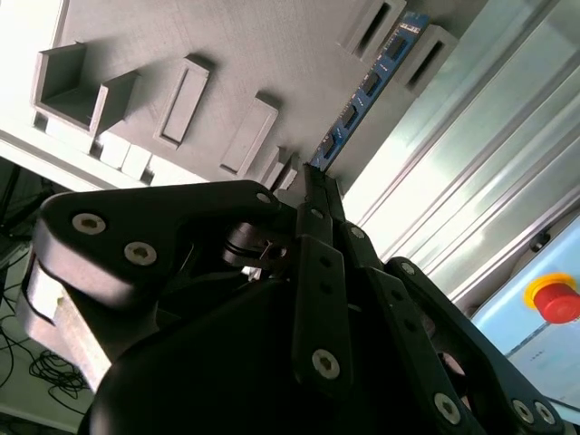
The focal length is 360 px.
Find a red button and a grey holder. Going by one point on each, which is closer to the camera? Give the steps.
Red button: at (556, 301), depth ~ 25.1 cm
Grey holder: at (65, 99), depth ~ 21.3 cm
Depths: 21.3 < 25.1
Closer to the camera: grey holder
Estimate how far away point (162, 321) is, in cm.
7.4
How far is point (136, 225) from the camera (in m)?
0.078
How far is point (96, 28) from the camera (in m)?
0.211
